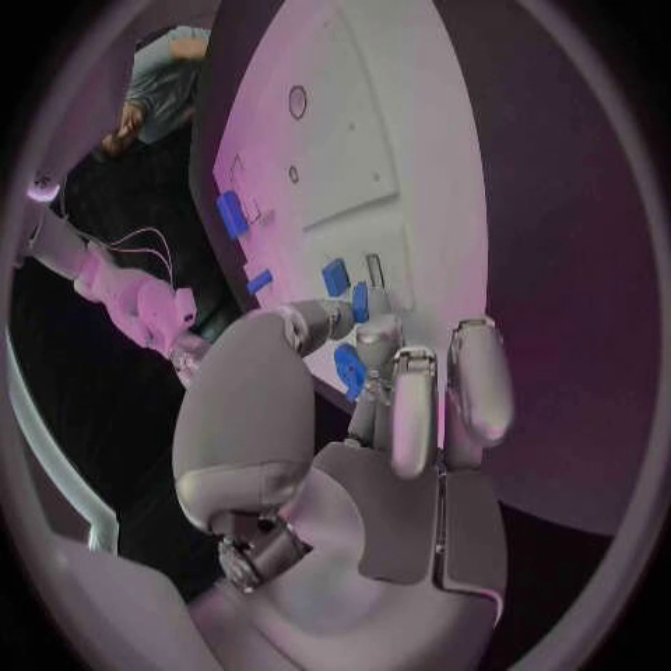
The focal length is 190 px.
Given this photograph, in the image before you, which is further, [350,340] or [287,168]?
[350,340]

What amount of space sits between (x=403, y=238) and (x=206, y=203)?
536 mm

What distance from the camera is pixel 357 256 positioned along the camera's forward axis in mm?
146

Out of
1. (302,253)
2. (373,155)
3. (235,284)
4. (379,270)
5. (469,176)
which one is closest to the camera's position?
(469,176)

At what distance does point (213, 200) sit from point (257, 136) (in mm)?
296

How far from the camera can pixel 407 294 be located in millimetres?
131

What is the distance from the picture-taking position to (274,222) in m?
0.210

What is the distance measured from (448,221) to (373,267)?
61 mm

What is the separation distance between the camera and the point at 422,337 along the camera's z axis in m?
0.146

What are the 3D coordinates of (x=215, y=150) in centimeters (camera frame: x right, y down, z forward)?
(-21.0, -25.6, 22.7)

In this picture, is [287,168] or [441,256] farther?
[287,168]

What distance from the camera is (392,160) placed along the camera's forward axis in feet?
0.301

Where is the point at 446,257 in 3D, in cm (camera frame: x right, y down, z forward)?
(6.7, -3.8, 10.2)

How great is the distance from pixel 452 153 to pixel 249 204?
0.213 meters

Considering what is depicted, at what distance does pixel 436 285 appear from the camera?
116 millimetres

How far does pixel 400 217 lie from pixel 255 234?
0.234 m

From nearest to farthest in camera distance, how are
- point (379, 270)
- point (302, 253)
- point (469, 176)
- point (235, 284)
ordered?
1. point (469, 176)
2. point (379, 270)
3. point (302, 253)
4. point (235, 284)

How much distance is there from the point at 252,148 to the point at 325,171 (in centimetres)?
11.7

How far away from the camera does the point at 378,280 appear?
0.142 m

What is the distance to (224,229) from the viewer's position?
379mm

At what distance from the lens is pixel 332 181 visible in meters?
0.121

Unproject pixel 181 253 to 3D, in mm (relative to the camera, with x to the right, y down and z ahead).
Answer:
(-748, -313, 692)

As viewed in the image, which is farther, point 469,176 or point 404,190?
point 404,190
